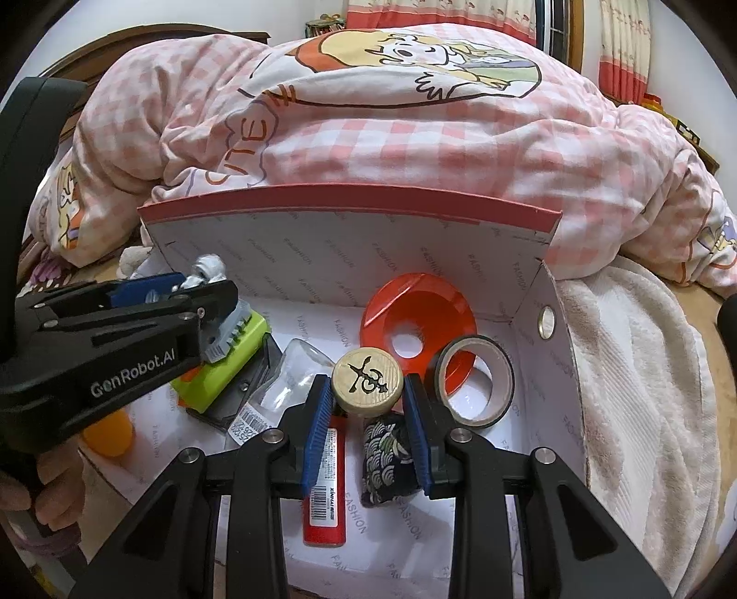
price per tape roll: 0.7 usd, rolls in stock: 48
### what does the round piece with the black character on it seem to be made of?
looks like wood

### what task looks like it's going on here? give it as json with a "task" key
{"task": "using a gripper to move a round wooden piece into or out of a box of small items"}

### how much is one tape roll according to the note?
one tape roll costs 0.7 usd.

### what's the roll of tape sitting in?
the open box with the white inside

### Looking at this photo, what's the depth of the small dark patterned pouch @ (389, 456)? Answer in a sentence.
Measured from the camera, the small dark patterned pouch @ (389, 456) is 0.099 metres away.

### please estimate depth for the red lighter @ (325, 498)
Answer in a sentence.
The depth of the red lighter @ (325, 498) is 0.107 metres.

